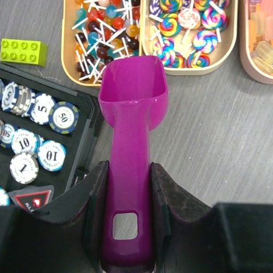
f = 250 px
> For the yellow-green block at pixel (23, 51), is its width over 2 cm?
yep
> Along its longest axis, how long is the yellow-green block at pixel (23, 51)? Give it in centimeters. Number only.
6.8
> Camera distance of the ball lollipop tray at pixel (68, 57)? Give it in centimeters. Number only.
31.1
